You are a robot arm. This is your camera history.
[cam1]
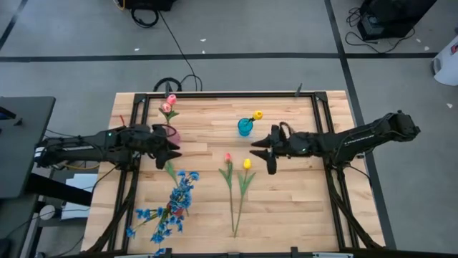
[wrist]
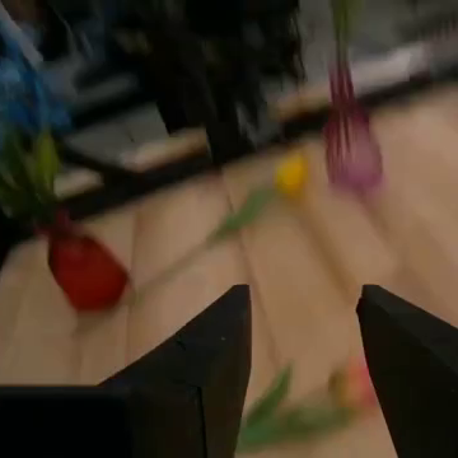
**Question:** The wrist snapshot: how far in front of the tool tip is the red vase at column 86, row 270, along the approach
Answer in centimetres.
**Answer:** 28.5 centimeters or so.

